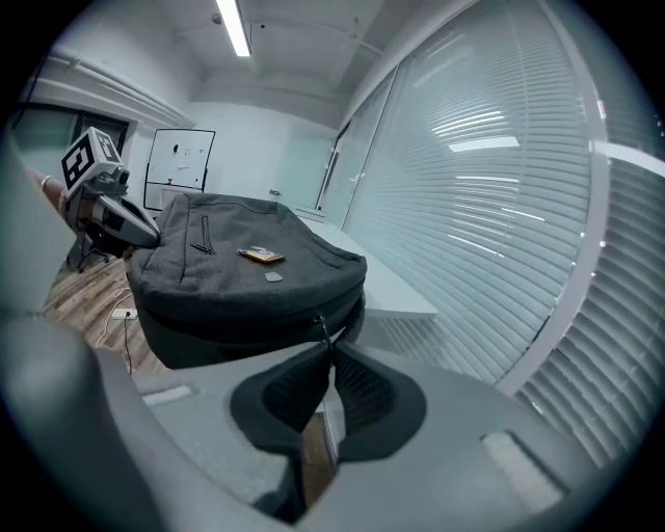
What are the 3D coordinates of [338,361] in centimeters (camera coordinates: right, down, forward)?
(0.3, 6.4, 9.3)

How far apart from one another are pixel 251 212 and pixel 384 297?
37.2 cm

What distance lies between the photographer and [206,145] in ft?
5.159

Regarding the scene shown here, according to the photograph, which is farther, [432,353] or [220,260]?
[432,353]

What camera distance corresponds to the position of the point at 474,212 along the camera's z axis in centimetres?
30.0

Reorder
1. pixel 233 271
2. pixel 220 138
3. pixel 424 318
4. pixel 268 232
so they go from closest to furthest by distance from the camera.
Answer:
pixel 233 271, pixel 424 318, pixel 268 232, pixel 220 138

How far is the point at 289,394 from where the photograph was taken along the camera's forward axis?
0.198ft

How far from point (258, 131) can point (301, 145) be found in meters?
0.859

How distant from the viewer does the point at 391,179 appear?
0.663m

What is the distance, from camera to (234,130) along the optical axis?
6.705 ft

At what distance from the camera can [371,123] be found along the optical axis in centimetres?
100.6

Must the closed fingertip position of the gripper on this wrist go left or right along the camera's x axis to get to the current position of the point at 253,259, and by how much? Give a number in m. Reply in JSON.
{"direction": "left", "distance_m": 0.113}

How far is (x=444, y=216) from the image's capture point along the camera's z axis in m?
0.386

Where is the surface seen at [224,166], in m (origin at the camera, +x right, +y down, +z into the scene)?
(-1.999, -1.785, 2.266)

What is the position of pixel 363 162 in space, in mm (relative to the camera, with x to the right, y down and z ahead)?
(205, -712, 983)

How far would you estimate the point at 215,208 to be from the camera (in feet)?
0.953

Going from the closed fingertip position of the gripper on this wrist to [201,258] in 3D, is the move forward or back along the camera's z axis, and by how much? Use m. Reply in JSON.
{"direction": "forward", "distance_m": 0.054}

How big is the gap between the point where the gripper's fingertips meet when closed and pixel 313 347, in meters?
0.012

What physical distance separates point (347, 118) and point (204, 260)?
2.936 meters

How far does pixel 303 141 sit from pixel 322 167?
599 mm

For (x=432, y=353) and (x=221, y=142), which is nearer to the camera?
(x=432, y=353)

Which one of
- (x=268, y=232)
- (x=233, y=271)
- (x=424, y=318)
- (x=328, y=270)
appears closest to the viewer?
(x=233, y=271)

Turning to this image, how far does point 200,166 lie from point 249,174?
35.78 inches

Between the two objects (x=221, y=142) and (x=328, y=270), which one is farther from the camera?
(x=221, y=142)

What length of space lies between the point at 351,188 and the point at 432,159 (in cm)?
71.8

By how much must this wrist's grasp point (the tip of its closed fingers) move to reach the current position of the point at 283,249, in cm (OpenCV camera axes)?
(-8.6, -7.9, 17.2)

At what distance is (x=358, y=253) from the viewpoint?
0.614 metres
